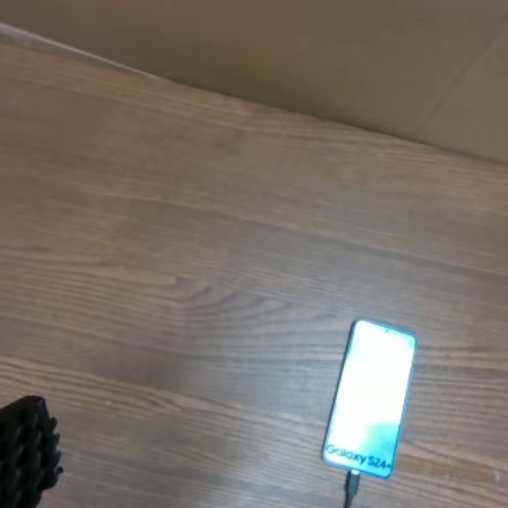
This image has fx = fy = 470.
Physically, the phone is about 6 inches in length.
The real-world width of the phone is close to 3 inches.
